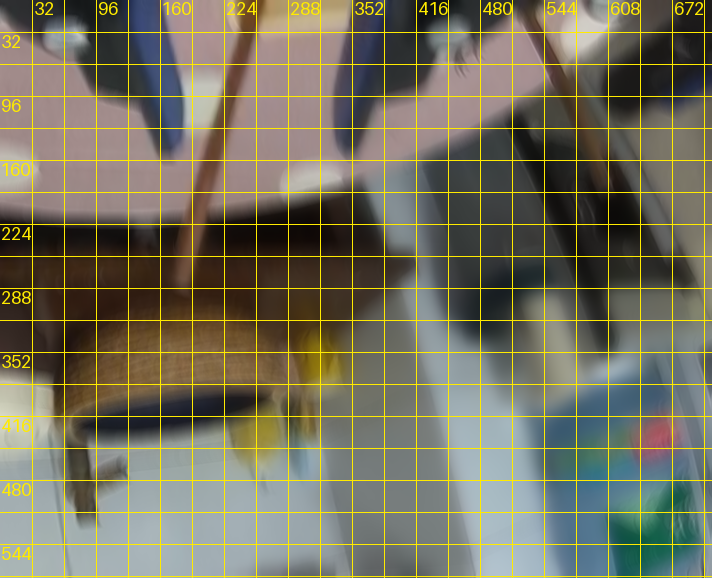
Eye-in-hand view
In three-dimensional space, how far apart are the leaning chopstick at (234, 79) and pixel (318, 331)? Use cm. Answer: 92.6 cm
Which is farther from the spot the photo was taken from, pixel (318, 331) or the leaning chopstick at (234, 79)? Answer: Pixel (318, 331)
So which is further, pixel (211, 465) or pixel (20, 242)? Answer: Pixel (211, 465)
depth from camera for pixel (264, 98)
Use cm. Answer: 44.4 cm
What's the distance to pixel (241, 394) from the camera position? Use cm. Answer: 95.3 cm
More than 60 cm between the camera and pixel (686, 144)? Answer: Yep
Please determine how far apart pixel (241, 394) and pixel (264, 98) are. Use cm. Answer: 63.1 cm
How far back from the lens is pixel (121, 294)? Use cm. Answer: 70.2 cm
